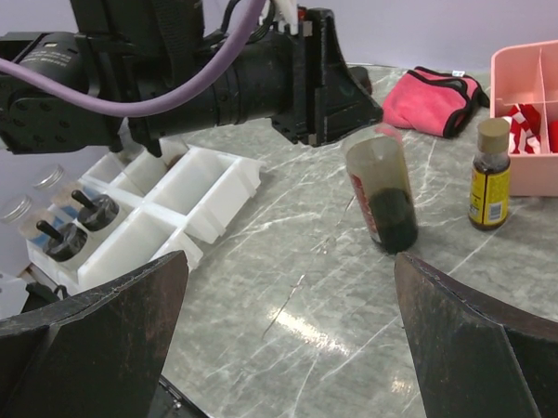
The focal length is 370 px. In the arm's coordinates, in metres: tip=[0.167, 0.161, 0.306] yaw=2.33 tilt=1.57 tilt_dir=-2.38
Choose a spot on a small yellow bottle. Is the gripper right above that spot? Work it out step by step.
Small yellow bottle: pixel (489, 199)
Going straight down, the gripper lands at: (399, 416)
Gap right in the picture ≈ 0.145 m
Gap up in the picture ≈ 0.204 m
Picture right, in the arm's axes = (cos(yaw), sin(yaw)) = (cos(2.33), sin(2.33)) = (-0.688, 0.725)
Picture up, in the arm's axes = (-sin(yaw), cos(yaw)) = (-0.725, -0.688)
Move = gap right × picture right + gap up × picture up = 0.145 × (-0.688, 0.725) + 0.204 × (-0.725, -0.688) = (-0.248, -0.035) m
New position = tip + move = (0.167, 0.161) + (-0.248, -0.035) = (-0.081, 0.126) m
Distance to move = √((-0.248)² + (-0.035)²) = 0.250 m
Lined up (within 0.02 m)? 0.250 ≥ 0.02, so no
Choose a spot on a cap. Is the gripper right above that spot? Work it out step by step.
Cap: pixel (493, 130)
Going straight down, the gripper lands at: (399, 416)
Gap right in the picture ≈ 0.151 m
Gap up in the picture ≈ 0.218 m
Picture right, in the arm's axes = (cos(yaw), sin(yaw)) = (cos(2.33), sin(2.33)) = (-0.688, 0.725)
Picture up, in the arm's axes = (-sin(yaw), cos(yaw)) = (-0.725, -0.688)
Move = gap right × picture right + gap up × picture up = 0.151 × (-0.688, 0.725) + 0.218 × (-0.725, -0.688) = (-0.262, -0.041) m
New position = tip + move = (0.167, 0.161) + (-0.262, -0.041) = (-0.095, 0.120) m
Distance to move = √((-0.262)² + (-0.041)²) = 0.265 m
Lined up (within 0.02 m)? 0.265 ≥ 0.02, so no
